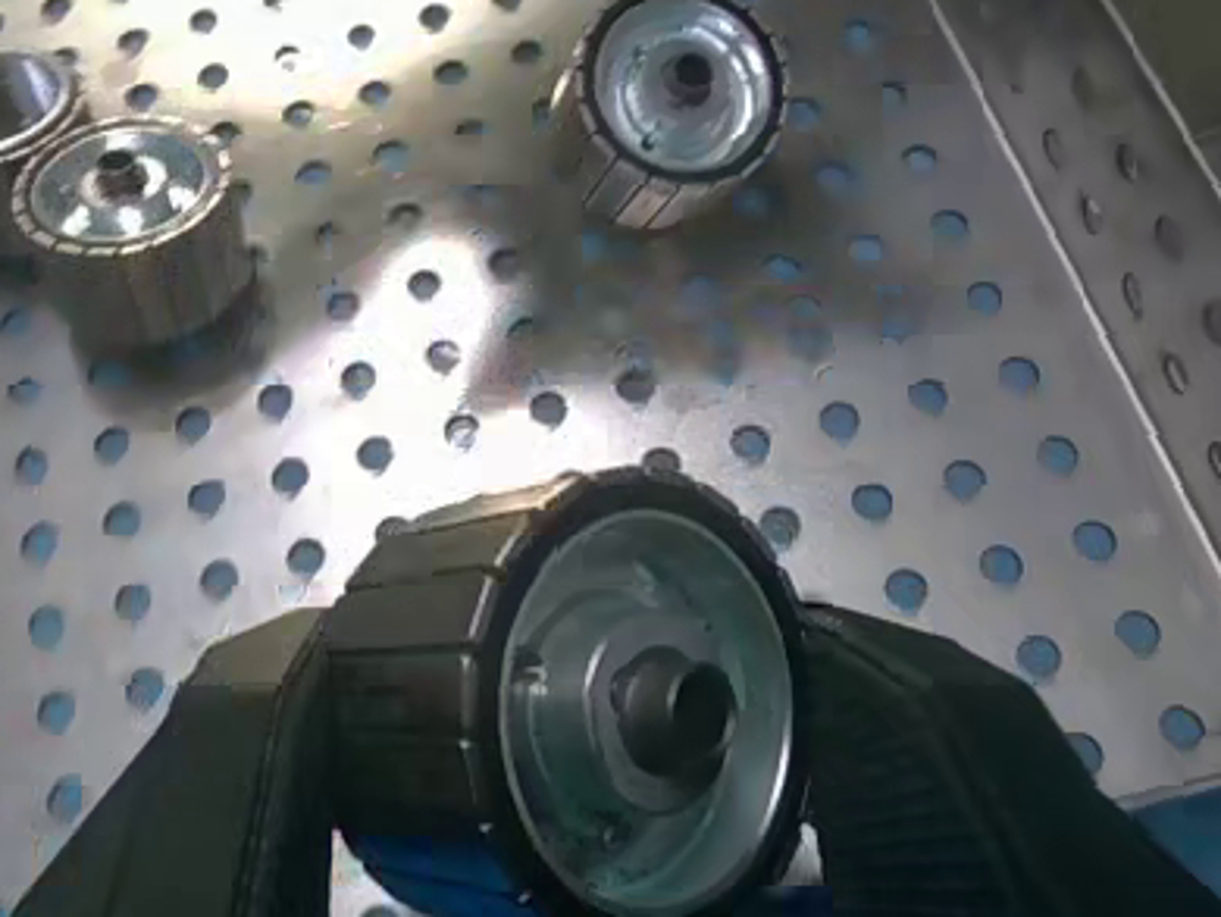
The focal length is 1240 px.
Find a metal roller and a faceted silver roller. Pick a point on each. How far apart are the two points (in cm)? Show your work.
Metal roller: at (561, 658), depth ≈ 9.8 cm
Faceted silver roller: at (129, 220), depth ≈ 20.8 cm
Difference in the image plane ≈ 8.9 cm
Depth difference = 20.8 − 9.8 = 11.0 cm
Total distance = √(difference in the image plane² + depth difference²) = √(8.9² + 11.0²) = 14.1 cm
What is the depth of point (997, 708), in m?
0.081
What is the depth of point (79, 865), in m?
0.074
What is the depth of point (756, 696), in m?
0.103
